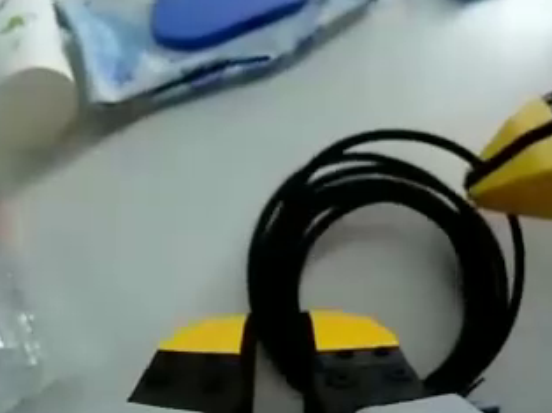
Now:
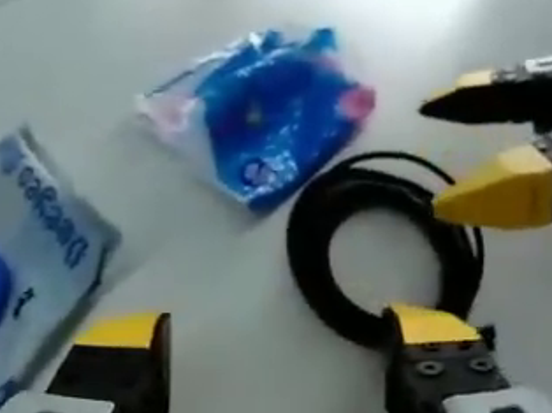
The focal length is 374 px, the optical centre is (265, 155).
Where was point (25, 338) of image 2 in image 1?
[330, 12]
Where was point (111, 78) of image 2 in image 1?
out of view
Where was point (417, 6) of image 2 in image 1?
out of view
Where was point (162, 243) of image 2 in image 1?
out of view
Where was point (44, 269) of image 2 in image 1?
out of view
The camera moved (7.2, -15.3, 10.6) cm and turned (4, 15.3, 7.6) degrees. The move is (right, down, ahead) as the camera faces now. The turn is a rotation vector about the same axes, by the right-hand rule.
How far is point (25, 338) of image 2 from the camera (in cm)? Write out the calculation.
Same point in image 1: (330, 12)
Lens distortion: too large to triangulate
Estimated depth ≈ 12.1 cm
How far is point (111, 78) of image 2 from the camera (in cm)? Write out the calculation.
Same point in image 1: out of view, so can't triangulate
Estimated depth ≈ 23.9 cm
